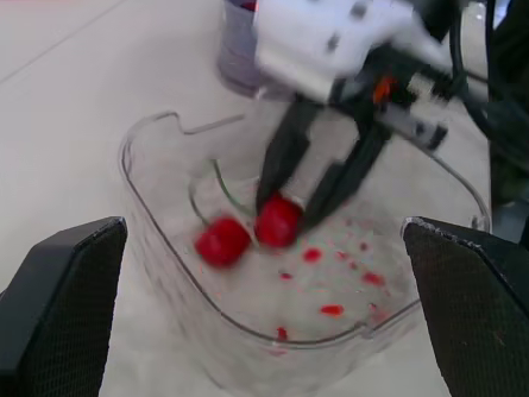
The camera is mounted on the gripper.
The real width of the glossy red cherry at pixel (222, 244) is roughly 2.9 cm.
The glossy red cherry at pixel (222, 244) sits 26.0 cm from the camera.
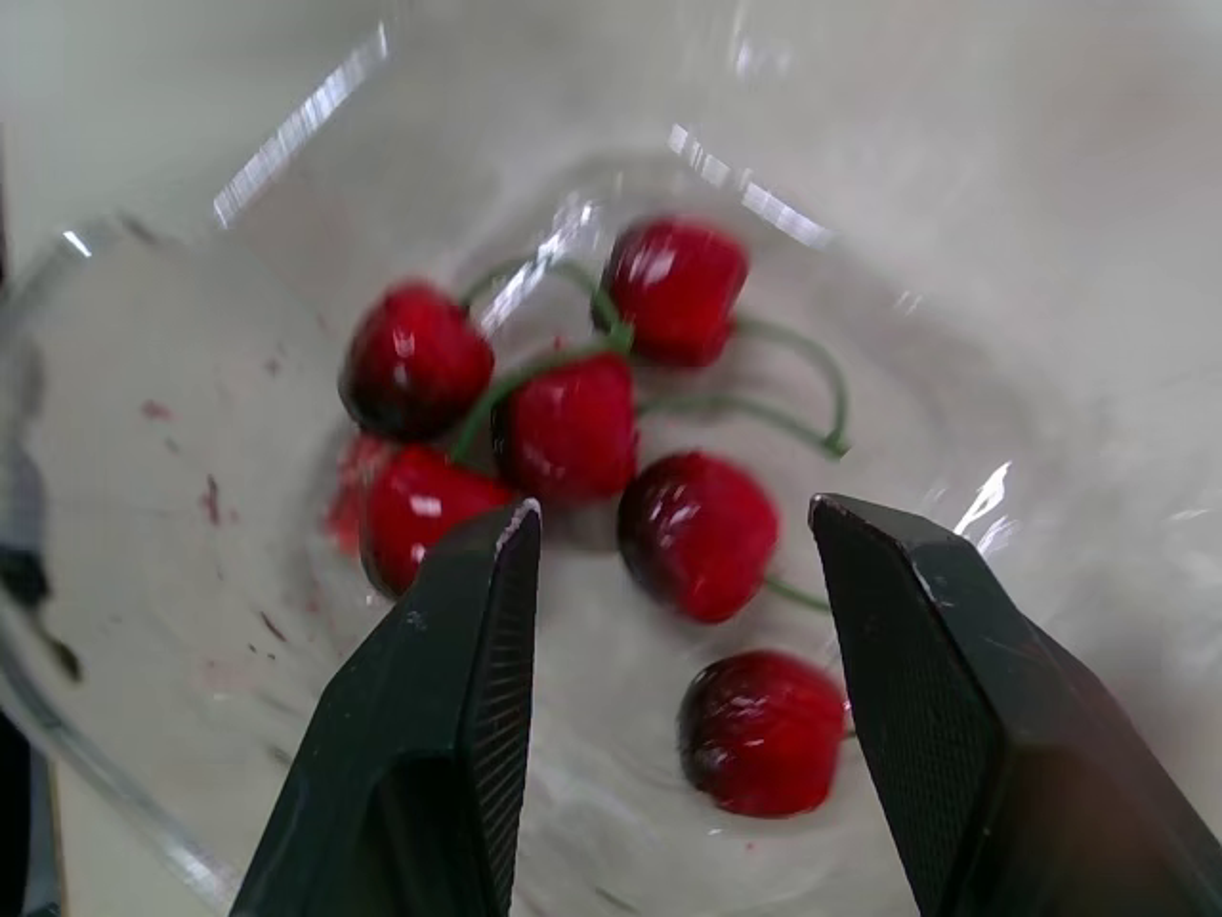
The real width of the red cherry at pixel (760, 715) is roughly 3.0 cm.
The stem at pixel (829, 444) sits 15.1 cm from the camera.
